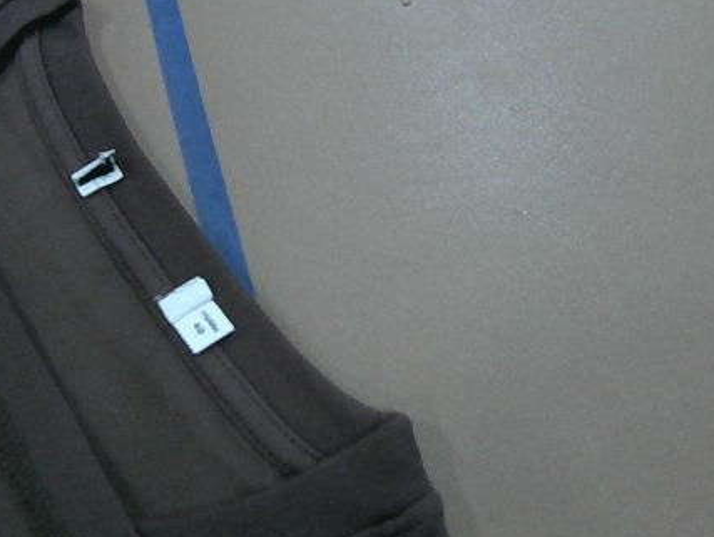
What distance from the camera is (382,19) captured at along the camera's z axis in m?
0.239

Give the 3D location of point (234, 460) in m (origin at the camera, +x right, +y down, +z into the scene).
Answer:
(-0.030, 0.047, 0.193)

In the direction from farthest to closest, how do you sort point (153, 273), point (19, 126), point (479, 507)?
1. point (19, 126)
2. point (153, 273)
3. point (479, 507)

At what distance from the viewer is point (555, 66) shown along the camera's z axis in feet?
0.746

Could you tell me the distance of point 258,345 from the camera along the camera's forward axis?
20.2 cm

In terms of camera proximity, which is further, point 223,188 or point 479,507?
point 223,188

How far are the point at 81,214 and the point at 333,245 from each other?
0.243 feet

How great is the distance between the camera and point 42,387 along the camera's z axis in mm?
202

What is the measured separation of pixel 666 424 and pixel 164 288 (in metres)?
0.131

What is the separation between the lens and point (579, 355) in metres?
0.196

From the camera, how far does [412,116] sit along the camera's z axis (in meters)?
0.225

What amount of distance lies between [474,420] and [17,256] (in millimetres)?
134

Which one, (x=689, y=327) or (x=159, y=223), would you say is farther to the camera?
(x=159, y=223)

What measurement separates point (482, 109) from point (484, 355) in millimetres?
73

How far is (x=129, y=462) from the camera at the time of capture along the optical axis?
7.66 inches

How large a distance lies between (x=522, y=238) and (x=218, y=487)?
0.331ft

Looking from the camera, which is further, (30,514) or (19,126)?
(19,126)

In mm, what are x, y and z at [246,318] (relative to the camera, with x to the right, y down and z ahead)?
(-29, 13, 204)

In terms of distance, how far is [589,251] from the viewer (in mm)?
206

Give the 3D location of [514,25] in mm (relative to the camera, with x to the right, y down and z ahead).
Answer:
(48, -74, 234)

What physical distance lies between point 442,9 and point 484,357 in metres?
0.111

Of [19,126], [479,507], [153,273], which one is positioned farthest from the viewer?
[19,126]

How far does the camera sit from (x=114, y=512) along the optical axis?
18.9 centimetres
